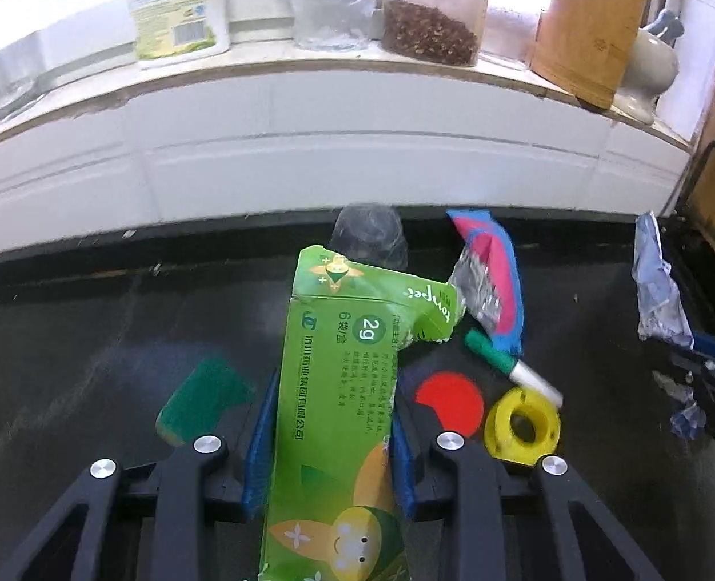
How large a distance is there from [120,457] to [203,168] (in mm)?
226

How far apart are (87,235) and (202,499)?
1.032 feet

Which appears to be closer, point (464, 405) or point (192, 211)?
point (464, 405)

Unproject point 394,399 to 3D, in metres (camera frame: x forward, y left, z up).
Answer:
(0.097, -0.011, -0.031)

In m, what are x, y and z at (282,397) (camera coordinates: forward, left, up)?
(0.097, 0.021, -0.031)

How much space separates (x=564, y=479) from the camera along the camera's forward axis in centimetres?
6.2

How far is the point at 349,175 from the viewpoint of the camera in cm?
27.8

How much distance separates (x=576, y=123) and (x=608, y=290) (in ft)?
0.611

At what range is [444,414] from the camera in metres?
0.215

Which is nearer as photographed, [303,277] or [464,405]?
[303,277]

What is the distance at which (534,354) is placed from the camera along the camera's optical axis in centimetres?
26.8

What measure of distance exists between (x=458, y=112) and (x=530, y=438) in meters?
0.252

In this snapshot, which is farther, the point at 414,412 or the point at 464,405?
the point at 464,405

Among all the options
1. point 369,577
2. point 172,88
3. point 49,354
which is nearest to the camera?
point 369,577

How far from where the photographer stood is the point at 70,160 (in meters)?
0.201

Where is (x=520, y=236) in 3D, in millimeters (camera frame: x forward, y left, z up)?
(345, -175, 57)

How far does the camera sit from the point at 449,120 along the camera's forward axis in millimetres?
251

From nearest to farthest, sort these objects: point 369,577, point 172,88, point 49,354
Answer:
point 369,577, point 172,88, point 49,354

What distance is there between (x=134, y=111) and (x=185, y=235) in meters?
0.117

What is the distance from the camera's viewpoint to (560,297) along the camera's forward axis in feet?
1.026

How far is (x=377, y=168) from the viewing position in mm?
277

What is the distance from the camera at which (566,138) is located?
273mm

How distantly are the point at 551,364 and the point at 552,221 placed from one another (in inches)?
6.30
